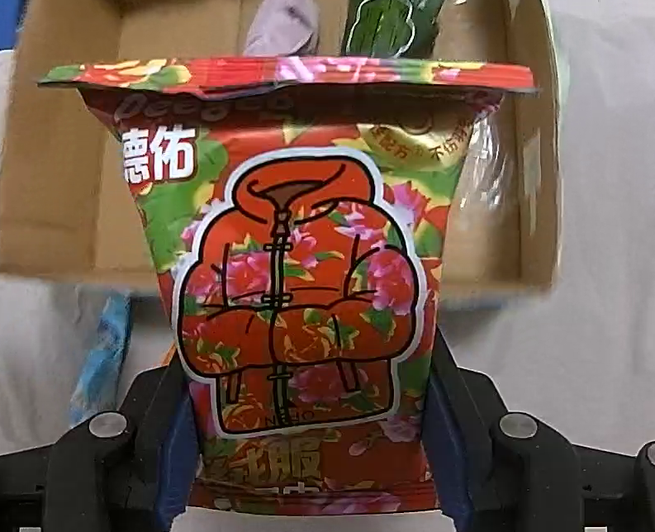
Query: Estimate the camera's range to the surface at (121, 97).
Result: 0.080 m
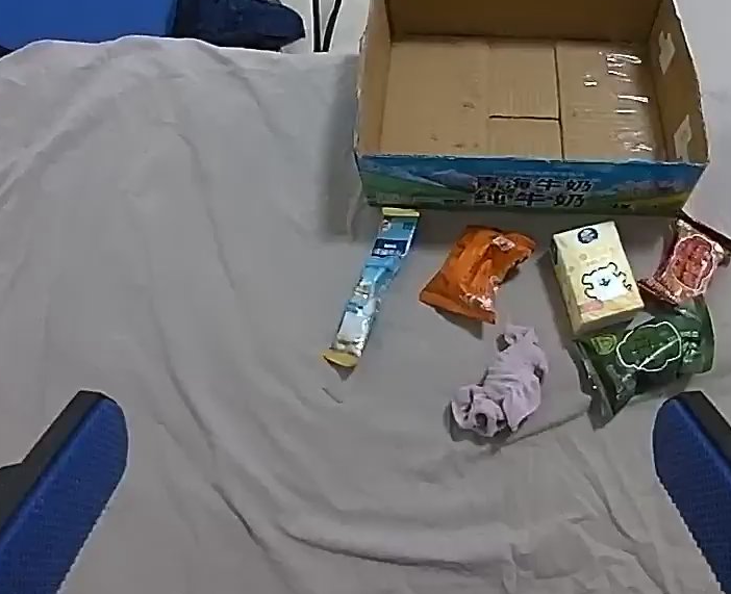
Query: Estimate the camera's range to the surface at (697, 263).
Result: 0.559 m
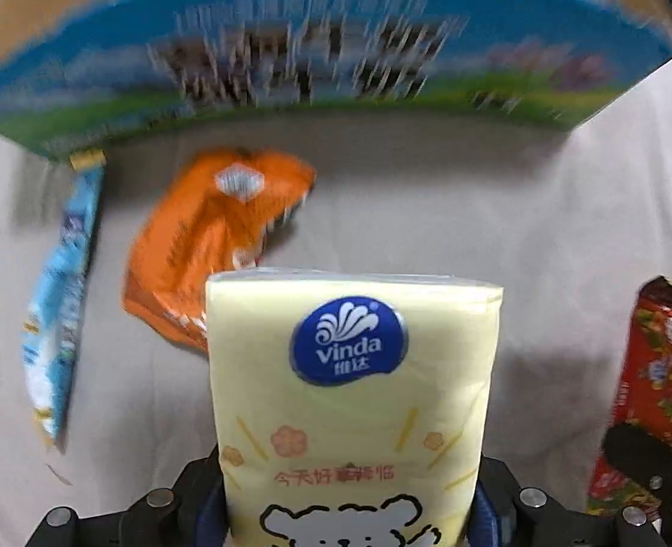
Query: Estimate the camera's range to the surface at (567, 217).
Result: 0.185 m
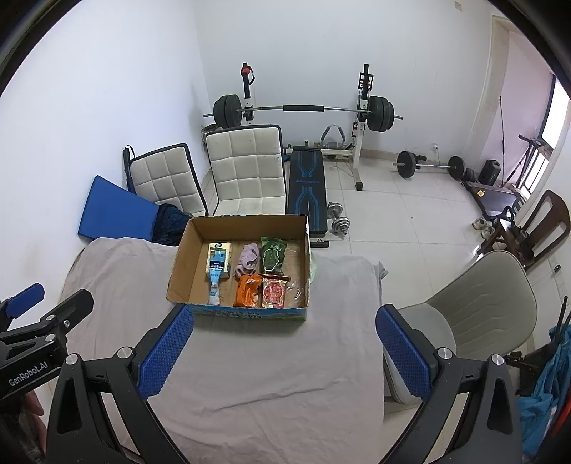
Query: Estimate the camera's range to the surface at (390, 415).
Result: 0.789 m
